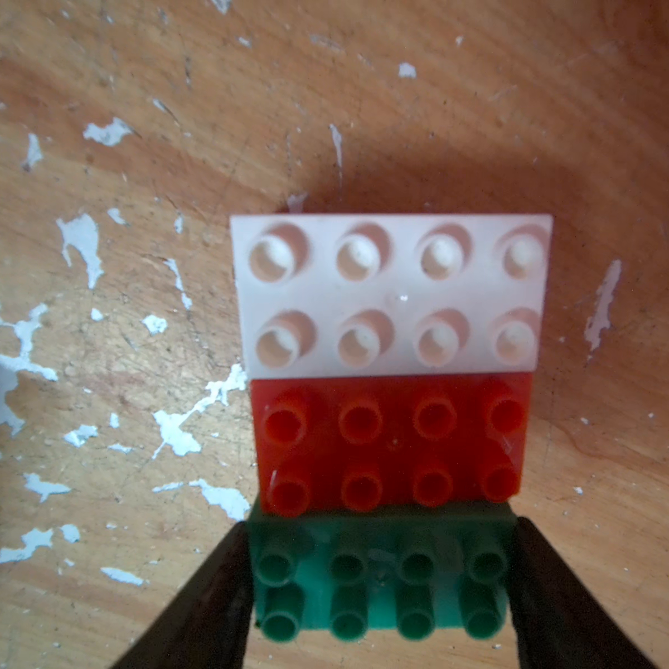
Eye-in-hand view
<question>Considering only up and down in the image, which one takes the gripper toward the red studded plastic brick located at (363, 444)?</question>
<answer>up</answer>
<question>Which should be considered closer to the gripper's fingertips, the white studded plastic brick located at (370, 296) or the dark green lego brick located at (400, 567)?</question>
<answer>the dark green lego brick</answer>
